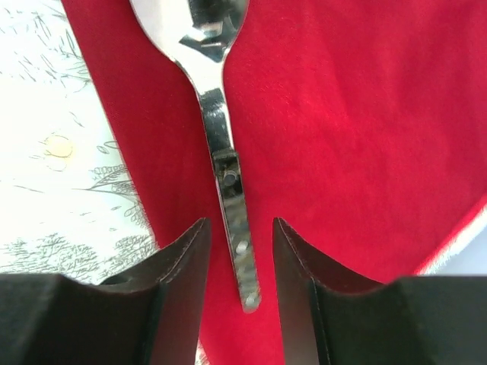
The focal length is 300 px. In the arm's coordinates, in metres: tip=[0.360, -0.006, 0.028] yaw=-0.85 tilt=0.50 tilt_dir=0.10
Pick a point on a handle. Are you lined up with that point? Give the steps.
Handle: pixel (232, 213)
Going straight down, the gripper lands at: (237, 217)
Gap right in the image ≈ -0.003 m
Gap up in the image ≈ 0.003 m
Image right, in the arm's axes = (cos(yaw), sin(yaw)) = (cos(-0.85), sin(-0.85)) = (0.660, -0.751)
Image up, in the arm's axes = (-sin(yaw), cos(yaw)) = (0.751, 0.660)
Move = gap right * image right + gap up * image up = -0.003 * (0.660, -0.751) + 0.003 * (0.751, 0.660) = (0.000, 0.004) m
Goal = tip + move = (0.360, -0.006) + (0.000, 0.004) = (0.360, -0.002) m
Length of the move = sqrt(0.000^2 + 0.004^2) = 0.004 m
Lined up (within 0.02 m)? 0.004 < 0.02, so yes
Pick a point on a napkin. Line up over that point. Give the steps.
Napkin: pixel (365, 114)
Going straight down, the gripper lands at: (237, 217)
Gap right in the image ≈ 0.073 m
Gap up in the image ≈ 0.047 m
Image right, in the arm's axes = (cos(yaw), sin(yaw)) = (cos(-0.85), sin(-0.85)) = (0.660, -0.751)
Image up, in the arm's axes = (-sin(yaw), cos(yaw)) = (0.751, 0.660)
Move = gap right * image right + gap up * image up = 0.073 * (0.660, -0.751) + 0.047 * (0.751, 0.660) = (0.083, -0.024) m
Goal = tip + move = (0.360, -0.006) + (0.083, -0.024) = (0.443, -0.030) m
Length of the move = sqrt(0.083^2 + (-0.024)^2) = 0.086 m
Already lined up (within 0.02 m)? 0.086 >= 0.02, so no
